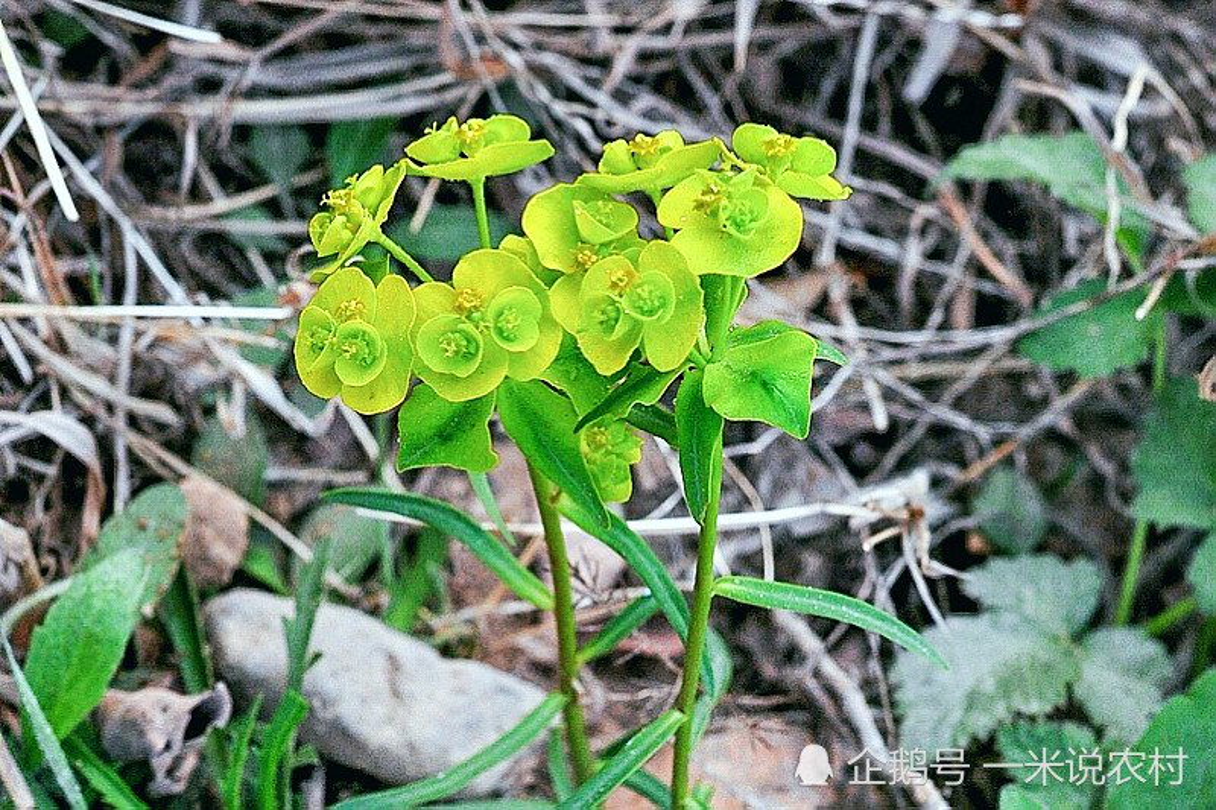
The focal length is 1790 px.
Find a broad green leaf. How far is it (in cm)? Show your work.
Pixel: (823, 610)
Edges: (719, 579), (944, 661)
Apparent span = sqrt((944 - 719)**2 + (661 - 579)**2) = 239 px
Actual span ~ 4.5 cm
Distance = focal length * actual span / apparent span = 1790 * 4.5 / 239 = 33.7 cm
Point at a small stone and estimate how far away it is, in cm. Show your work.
Pixel: (371, 689)
Edges: (204, 622), (508, 762)
Apparent span = sqrt((508 - 204)**2 + (762 - 622)**2) = 335 px
Actual span ~ 8.0 cm
Distance = focal length * actual span / apparent span = 1790 * 8.0 / 335 = 42.7 cm
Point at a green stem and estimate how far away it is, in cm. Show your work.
Pixel: (693, 645)
Edges: (675, 806), (718, 450)
Apparent span = sqrt((718 - 675)**2 + (806 - 450)**2) = 359 px
Actual span ~ 6.8 cm
Distance = focal length * actual span / apparent span = 1790 * 6.8 / 359 = 33.9 cm
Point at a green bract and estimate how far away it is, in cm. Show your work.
Pixel: (484, 325)
Edges: (426, 382), (534, 275)
Apparent span = sqrt((534 - 426)**2 + (382 - 275)**2) = 152 px
Actual span ~ 2.6 cm
Distance = focal length * actual span / apparent span = 1790 * 2.6 / 152 = 30.6 cm
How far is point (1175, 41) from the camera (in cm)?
56.2
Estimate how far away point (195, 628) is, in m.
0.430
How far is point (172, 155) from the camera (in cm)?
51.4
